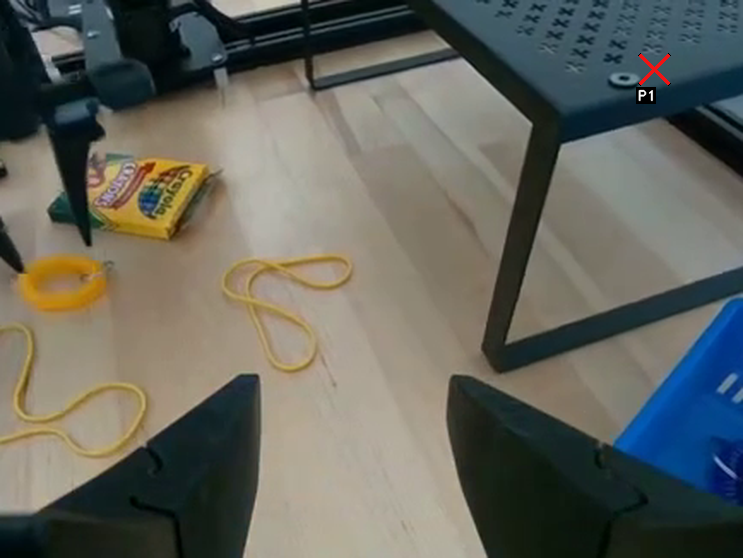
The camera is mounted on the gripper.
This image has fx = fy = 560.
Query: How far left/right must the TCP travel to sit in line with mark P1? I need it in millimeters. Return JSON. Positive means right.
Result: {"right_mm": 108}
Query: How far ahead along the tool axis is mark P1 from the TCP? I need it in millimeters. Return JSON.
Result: {"estimate_mm": 111}
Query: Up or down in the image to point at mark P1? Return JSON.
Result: {"estimate": "up"}
